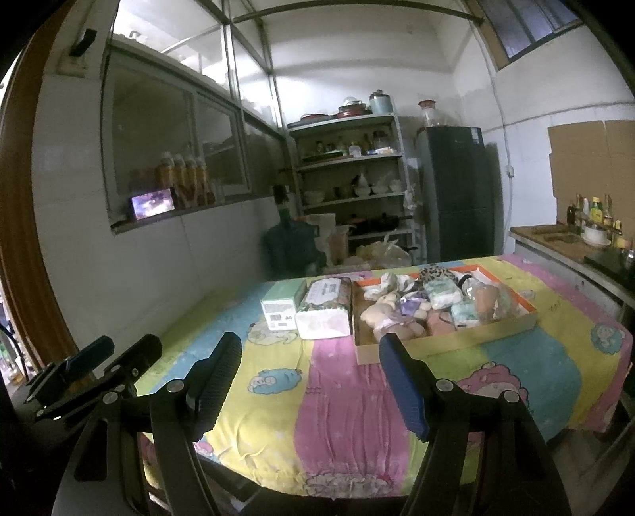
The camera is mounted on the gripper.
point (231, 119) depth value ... 120.3cm
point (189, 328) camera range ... 51.3cm
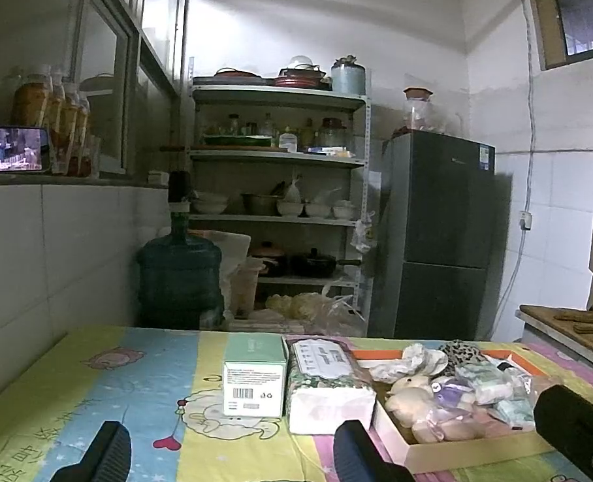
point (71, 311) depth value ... 65.6cm
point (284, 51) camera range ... 246.2cm
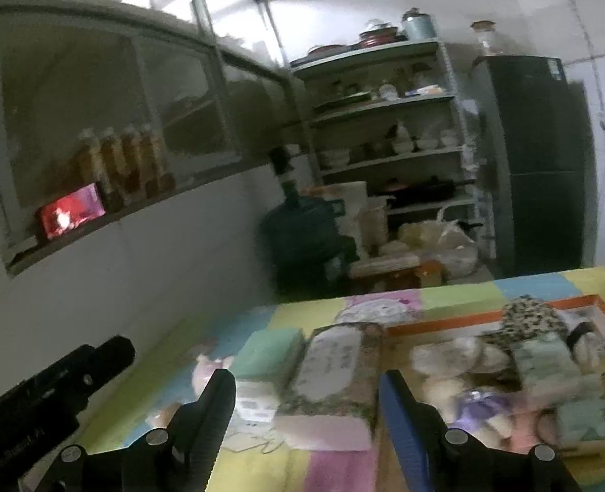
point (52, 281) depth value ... 37.9cm
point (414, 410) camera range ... 8.2cm
